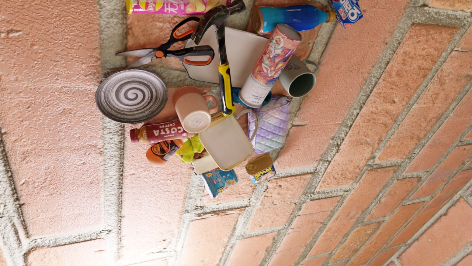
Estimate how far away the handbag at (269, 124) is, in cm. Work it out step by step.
Edge pixels: (272, 95), (265, 152)
Actual size ≈ 18.5 cm
Size in pixels = √((272 - 265)² + (152 - 95)²) = 57 px
Focal length ≈ 340 px
Depth = focal length · actual size / size in pixels = 340 · 18.5 / 57 = 110.4 cm
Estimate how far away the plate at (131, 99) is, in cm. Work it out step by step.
Edge pixels: (95, 96), (168, 96)
Actual size ≈ 18.5 cm
Size in pixels = 168 - 95 = 73 px
Depth = focal length · actual size / size in pixels = 340 · 18.5 / 73 = 86.2 cm
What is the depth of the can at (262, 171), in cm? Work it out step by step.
Edge pixels: (248, 173), (272, 161)
Actual size ≈ 10.3 cm
Size in pixels = √((272 - 248)² + (173 - 161)²) = 27 px
Depth = focal length · actual size / size in pixels = 340 · 10.3 / 27 = 129.7 cm
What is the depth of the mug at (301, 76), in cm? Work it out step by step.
Edge pixels: (311, 60), (289, 95)
Actual size ≈ 11.4 cm
Size in pixels = √((311 - 289)² + (95 - 60)²) = 41 px
Depth = focal length · actual size / size in pixels = 340 · 11.4 / 41 = 94.5 cm
